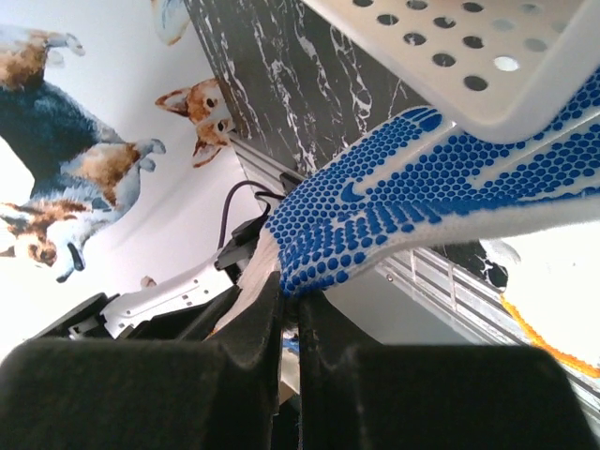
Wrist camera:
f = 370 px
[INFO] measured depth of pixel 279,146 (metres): 0.529
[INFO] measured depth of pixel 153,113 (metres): 0.637
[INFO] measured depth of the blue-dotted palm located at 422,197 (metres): 0.133
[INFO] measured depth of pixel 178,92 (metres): 0.644
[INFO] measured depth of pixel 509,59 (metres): 0.128
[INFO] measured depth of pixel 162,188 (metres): 0.698
